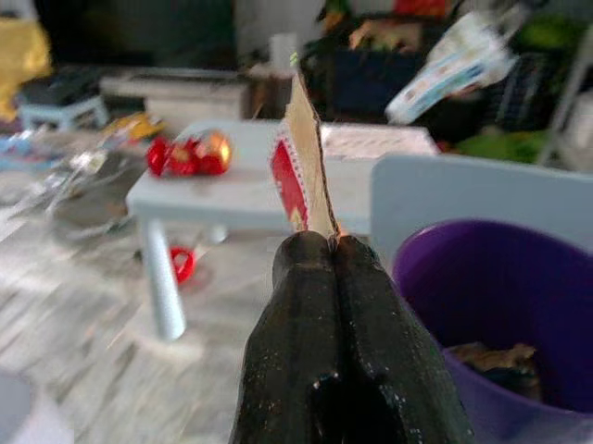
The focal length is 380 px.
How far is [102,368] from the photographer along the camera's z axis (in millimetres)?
960

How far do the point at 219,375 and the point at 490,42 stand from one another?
1274 mm

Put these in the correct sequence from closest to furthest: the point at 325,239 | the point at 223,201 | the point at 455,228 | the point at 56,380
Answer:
the point at 325,239
the point at 455,228
the point at 223,201
the point at 56,380

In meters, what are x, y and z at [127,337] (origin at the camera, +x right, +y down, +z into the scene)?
(-0.474, 0.319, 1.035)

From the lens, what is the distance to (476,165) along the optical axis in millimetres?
567

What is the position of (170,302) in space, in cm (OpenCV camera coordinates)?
(-32.7, 20.5, 95.8)

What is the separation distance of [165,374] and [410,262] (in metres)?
0.744

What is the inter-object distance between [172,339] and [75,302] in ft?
1.171

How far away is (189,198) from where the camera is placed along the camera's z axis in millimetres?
809

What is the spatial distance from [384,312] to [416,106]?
1366 millimetres

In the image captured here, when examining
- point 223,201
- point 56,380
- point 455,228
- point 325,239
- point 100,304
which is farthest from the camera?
point 100,304

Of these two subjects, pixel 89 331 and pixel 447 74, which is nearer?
pixel 89 331

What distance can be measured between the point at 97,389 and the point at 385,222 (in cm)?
80.8

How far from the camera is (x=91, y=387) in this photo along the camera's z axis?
91.9 cm

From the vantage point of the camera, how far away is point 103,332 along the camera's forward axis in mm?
1048

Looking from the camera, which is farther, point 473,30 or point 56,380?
point 473,30

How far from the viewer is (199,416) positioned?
0.870 meters

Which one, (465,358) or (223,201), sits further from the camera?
(223,201)

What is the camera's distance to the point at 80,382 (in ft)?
3.048

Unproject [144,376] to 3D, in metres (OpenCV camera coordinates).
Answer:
(-0.391, 0.389, 0.946)

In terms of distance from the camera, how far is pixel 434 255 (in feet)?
1.728

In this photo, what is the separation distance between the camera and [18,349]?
0.999 m

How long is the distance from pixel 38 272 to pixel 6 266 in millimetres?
121
